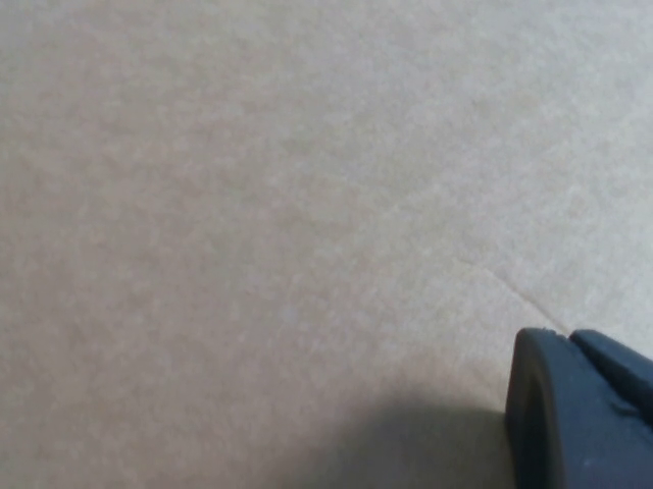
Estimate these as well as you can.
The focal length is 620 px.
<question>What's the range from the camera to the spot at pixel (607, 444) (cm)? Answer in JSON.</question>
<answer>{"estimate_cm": 7.4}</answer>
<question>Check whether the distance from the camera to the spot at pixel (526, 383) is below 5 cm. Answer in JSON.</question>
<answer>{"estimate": false}</answer>
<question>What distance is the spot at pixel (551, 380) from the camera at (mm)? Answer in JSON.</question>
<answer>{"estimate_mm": 91}</answer>
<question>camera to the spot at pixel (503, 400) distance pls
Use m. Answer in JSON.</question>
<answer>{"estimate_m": 0.120}</answer>
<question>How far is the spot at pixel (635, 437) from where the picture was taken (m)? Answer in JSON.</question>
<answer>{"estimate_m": 0.079}</answer>
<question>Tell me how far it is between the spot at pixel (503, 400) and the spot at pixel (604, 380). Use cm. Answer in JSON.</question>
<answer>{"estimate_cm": 2.8}</answer>
